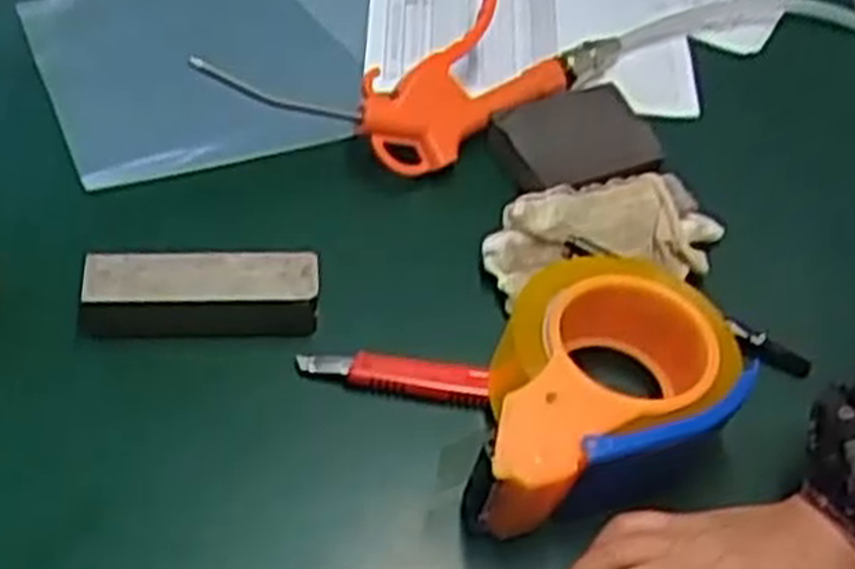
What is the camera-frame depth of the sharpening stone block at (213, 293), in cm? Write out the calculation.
Edge pixels: (80, 294), (319, 293)
Real size parallel to the image plane ≈ 12.3 cm
Apparent size = √((319 − 80)² + (294 − 293)²) = 239 px
Focal length ≈ 1070 px
Depth = focal length × real size / apparent size = 1070 × 12.3 / 239 = 55.1 cm
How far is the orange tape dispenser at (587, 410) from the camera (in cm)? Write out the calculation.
Edge pixels: (465, 504), (740, 349)
Real size parallel to the image plane ≈ 14.8 cm
Apparent size = √((740 − 465)² + (504 − 349)²) = 316 px
Depth = focal length × real size / apparent size = 1070 × 14.8 / 316 = 50.1 cm
